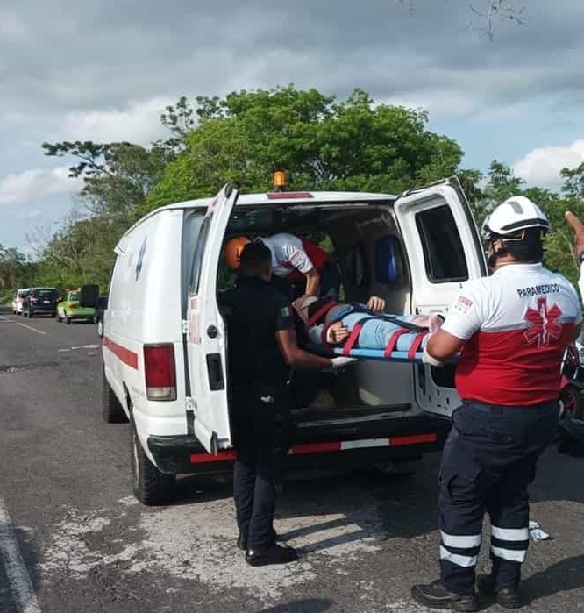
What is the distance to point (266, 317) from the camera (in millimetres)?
4483

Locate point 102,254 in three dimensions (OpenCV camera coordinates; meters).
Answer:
(-11.06, -3.02, 47.16)

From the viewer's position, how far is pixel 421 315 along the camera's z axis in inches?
222

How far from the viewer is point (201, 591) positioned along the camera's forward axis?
419cm

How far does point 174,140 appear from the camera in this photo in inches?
1854

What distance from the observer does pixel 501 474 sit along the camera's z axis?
3800 millimetres

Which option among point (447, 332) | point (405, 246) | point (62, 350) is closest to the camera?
point (447, 332)

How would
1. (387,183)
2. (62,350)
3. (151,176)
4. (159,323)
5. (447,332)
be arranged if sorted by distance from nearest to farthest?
1. (447,332)
2. (159,323)
3. (62,350)
4. (387,183)
5. (151,176)

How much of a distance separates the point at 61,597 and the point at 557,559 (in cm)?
268

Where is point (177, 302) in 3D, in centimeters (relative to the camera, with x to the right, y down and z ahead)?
(-69, -2, 488)

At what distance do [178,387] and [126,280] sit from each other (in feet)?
5.66

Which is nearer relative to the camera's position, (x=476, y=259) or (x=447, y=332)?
(x=447, y=332)

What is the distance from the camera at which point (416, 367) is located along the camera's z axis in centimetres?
549

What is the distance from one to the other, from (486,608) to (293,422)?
1.58 m

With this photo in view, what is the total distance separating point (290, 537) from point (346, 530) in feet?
1.20

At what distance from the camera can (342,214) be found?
6474 mm

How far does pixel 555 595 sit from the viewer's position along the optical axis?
4038mm

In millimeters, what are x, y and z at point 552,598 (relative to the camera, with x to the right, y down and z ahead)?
(1284, 1438, 4006)

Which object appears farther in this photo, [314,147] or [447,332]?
[314,147]

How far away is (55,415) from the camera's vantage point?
969 cm

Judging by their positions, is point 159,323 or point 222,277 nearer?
point 159,323

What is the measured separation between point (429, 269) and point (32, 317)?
37.6 metres

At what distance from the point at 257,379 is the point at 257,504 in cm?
70
